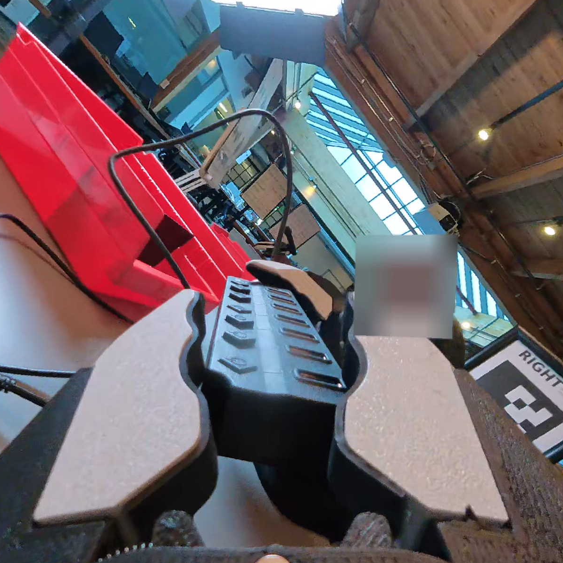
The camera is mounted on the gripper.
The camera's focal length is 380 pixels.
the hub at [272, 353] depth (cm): 12.4
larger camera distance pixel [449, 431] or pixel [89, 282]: pixel [89, 282]
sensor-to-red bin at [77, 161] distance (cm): 36.3
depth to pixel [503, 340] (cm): 82.6
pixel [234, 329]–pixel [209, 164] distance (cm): 109.1
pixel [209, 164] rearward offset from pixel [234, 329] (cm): 101.5
